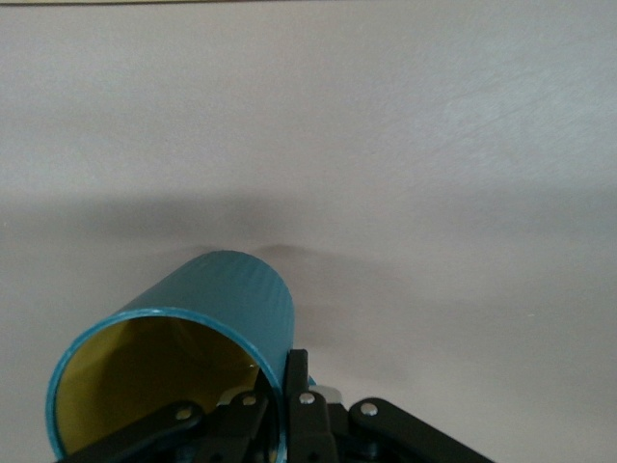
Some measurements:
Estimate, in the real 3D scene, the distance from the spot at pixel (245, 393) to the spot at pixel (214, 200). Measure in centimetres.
15.3 centimetres
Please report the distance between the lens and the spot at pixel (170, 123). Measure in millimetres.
240 millimetres
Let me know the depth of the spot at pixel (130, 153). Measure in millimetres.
246 millimetres
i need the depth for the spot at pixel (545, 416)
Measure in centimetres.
25.6 centimetres
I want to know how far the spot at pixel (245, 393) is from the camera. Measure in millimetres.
120 millimetres
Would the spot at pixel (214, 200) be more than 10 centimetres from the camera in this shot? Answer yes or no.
Yes
